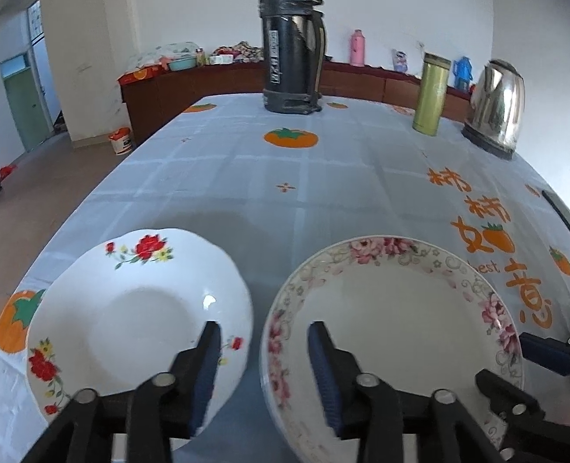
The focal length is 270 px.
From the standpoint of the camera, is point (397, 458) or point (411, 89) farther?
point (411, 89)

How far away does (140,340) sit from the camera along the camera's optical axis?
0.519 ft

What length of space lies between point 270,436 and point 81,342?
15.4 cm

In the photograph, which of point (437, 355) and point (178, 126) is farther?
point (178, 126)

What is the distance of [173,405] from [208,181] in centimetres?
29.1

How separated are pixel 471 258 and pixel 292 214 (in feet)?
0.633

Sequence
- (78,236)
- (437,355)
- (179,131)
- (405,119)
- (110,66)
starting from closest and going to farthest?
(437,355)
(78,236)
(179,131)
(405,119)
(110,66)

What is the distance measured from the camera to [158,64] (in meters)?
1.972

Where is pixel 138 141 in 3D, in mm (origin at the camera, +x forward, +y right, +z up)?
(2432, -1517, 996)

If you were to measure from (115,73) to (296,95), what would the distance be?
299.2 cm

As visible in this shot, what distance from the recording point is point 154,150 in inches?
16.27

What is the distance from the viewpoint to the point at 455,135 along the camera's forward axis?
545mm

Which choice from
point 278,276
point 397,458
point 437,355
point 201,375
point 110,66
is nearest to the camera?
point 397,458

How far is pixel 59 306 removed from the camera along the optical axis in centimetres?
15.1

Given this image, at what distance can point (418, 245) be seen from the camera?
0.183 metres

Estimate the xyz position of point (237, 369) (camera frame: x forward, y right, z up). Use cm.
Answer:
(12.4, -2.4, -7.1)

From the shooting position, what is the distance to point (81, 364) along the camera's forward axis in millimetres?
134

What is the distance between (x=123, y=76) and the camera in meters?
1.902

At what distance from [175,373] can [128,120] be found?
3410 millimetres

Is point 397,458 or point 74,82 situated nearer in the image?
point 397,458

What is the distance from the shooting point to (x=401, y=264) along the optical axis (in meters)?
0.189

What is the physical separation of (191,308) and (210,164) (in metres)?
0.234

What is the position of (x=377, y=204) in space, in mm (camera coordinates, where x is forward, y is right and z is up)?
(286, 102, 31)
